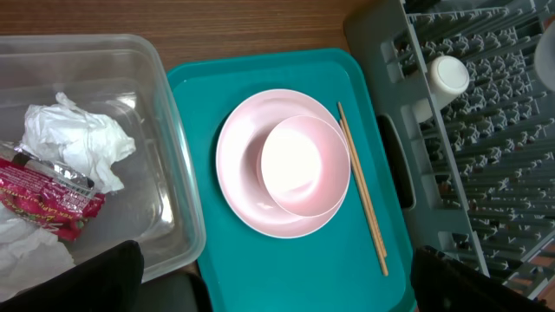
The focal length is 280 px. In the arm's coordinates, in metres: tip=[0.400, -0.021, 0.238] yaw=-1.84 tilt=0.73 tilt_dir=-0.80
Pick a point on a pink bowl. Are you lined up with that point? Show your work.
Pink bowl: pixel (305, 161)
Going straight down, the gripper lands at: (202, 223)
Gap right in the image ≈ 0.147 m
Gap up in the image ≈ 0.071 m
Image right, in the arm's axes = (cos(yaw), sin(yaw)) = (cos(-1.84), sin(-1.84)) = (-0.266, -0.964)
Image up, in the arm's axes = (-sin(yaw), cos(yaw)) = (0.964, -0.266)
Move = gap right × image right + gap up × image up = 0.147 × (-0.266, -0.964) + 0.071 × (0.964, -0.266) = (0.029, -0.161) m
Goal = tip + move = (0.400, -0.021) + (0.029, -0.161) = (0.429, -0.182) m
Length of the move = √(0.029² + (-0.161)²) = 0.164 m
Lined up (within 0.02 m)? 0.164 ≥ 0.02, so no
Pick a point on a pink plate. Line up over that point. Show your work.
Pink plate: pixel (278, 104)
Going straight down, the gripper lands at: (202, 223)
Gap right in the image ≈ 0.104 m
Gap up in the image ≈ 0.142 m
Image right, in the arm's axes = (cos(yaw), sin(yaw)) = (cos(-1.84), sin(-1.84)) = (-0.266, -0.964)
Image up, in the arm's axes = (-sin(yaw), cos(yaw)) = (0.964, -0.266)
Move = gap right × image right + gap up × image up = 0.104 × (-0.266, -0.964) + 0.142 × (0.964, -0.266) = (0.109, -0.138) m
Goal = tip + move = (0.400, -0.021) + (0.109, -0.138) = (0.509, -0.159) m
Length of the move = √(0.109² + (-0.138)²) = 0.176 m
Already lined up (within 0.02 m)? 0.176 ≥ 0.02, so no
